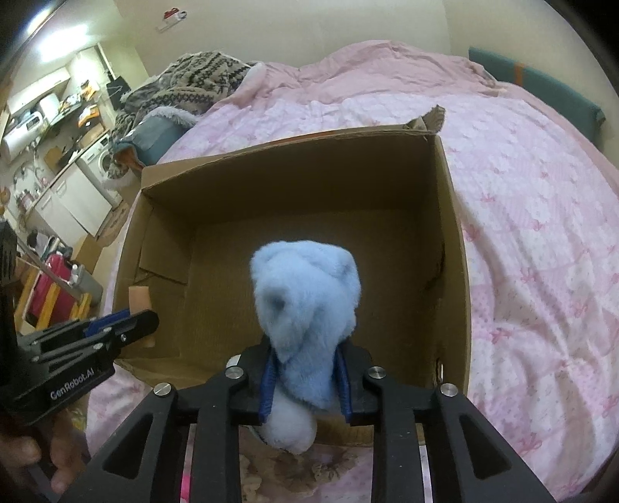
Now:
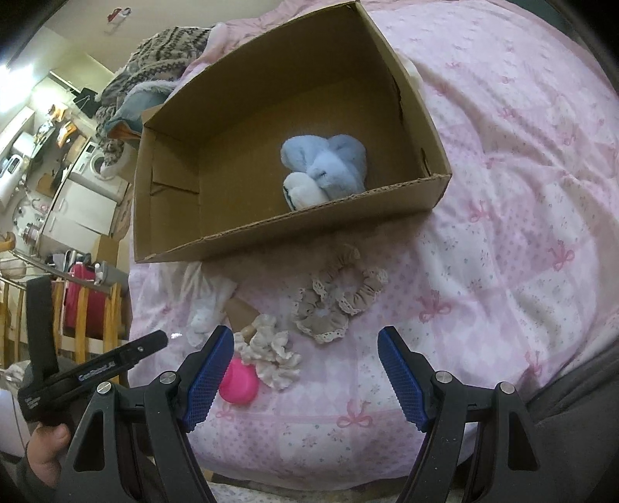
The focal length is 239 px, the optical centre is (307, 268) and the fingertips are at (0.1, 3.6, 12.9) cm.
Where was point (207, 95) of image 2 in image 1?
[219, 184]
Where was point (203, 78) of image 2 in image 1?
[219, 167]
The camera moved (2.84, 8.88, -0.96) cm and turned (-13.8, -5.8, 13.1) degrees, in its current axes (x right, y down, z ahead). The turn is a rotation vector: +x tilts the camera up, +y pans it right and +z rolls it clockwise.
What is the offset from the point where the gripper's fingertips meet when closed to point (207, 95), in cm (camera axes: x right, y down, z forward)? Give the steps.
Match in image 1: (219, 184)
Lens distortion: too large to triangulate
Depth by eye ≈ 20.0 cm
Right of the camera ≈ -11.4 cm
Down from the camera ≈ -19.7 cm
Offset = (right, down, depth) - fingertips = (-11.4, -19.7, 20.0) - (0.1, 3.6, 12.9) = (-11.5, -23.3, 7.1) cm
Between the fingers? no
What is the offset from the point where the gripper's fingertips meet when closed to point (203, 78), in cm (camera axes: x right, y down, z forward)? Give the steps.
Match in image 1: (219, 167)
Lens distortion: too large to triangulate
Depth by eye ≈ 17.2 cm
Right of the camera ≈ -10.9 cm
Down from the camera ≈ -19.8 cm
Offset = (right, down, depth) - fingertips = (-10.9, -19.8, 17.2) - (0.1, 3.6, 12.9) = (-11.0, -23.4, 4.3) cm
Between the fingers? no
